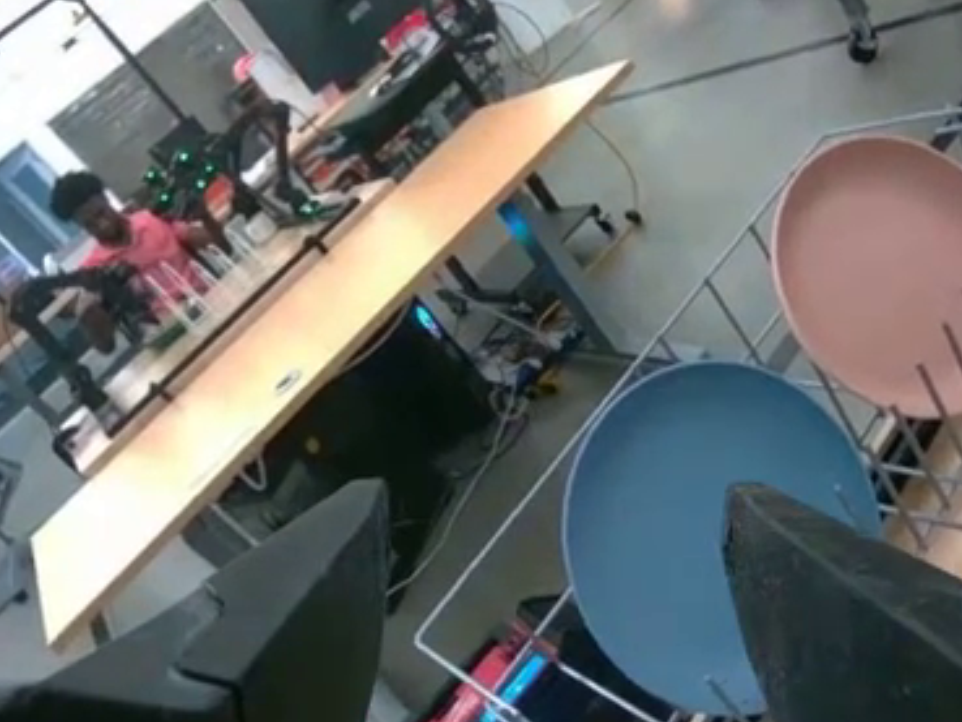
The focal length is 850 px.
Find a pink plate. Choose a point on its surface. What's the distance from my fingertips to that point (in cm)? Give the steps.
Where the fingertips would meet: at (560, 516), depth ≈ 11.0 cm
Pink plate: at (895, 225), depth ≈ 57.4 cm
Forward = object depth − fingertip depth = 57.4 − 11.0 = 46.4 cm
Right of the fingertips ≈ 27.2 cm
Down from the fingertips ≈ -11.7 cm
Distance = √(forward² + right² + down²) = √(46.4² + 27.2² + (-11.7)²) = 55.0 cm
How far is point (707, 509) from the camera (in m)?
0.488
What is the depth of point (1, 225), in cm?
358.3
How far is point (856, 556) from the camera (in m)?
0.082
